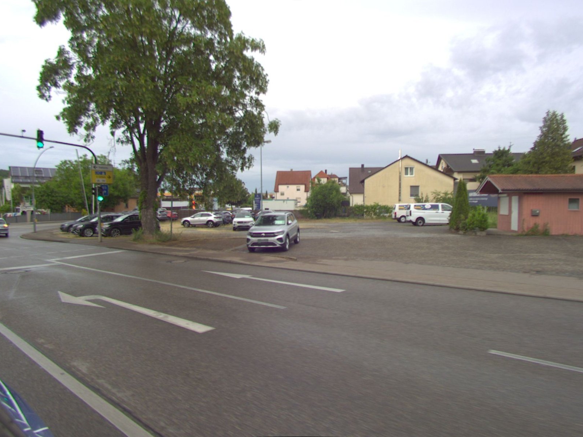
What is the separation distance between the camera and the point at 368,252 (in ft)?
46.8

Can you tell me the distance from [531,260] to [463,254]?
2.16 metres

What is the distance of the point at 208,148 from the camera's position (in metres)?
17.4

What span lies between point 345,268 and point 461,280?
3262mm

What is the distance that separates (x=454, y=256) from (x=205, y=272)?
27.9ft

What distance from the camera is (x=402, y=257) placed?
1278 cm

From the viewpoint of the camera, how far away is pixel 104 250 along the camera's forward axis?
59.7ft

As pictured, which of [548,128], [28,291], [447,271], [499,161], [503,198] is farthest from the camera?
[499,161]

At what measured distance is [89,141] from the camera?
73.5 ft

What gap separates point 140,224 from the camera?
2101 centimetres

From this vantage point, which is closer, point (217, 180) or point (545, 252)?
point (545, 252)

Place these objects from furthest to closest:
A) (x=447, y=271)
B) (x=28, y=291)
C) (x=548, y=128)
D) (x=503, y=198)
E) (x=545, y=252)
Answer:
(x=548, y=128) → (x=503, y=198) → (x=545, y=252) → (x=447, y=271) → (x=28, y=291)

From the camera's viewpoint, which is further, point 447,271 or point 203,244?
point 203,244

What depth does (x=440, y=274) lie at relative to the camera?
29.0ft

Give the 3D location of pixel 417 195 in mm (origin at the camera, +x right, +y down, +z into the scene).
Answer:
(17068, -3038, 48903)

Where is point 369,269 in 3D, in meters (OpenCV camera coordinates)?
(2.15, 1.36, 9.95)

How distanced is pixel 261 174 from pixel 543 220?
907 inches

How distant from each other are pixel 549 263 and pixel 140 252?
15407 millimetres

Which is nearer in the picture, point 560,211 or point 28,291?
point 28,291

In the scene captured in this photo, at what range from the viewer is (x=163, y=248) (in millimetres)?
17311

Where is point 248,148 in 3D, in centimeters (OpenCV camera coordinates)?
(-238, -375, 2017)

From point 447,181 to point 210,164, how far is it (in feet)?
126

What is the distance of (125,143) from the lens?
727 inches
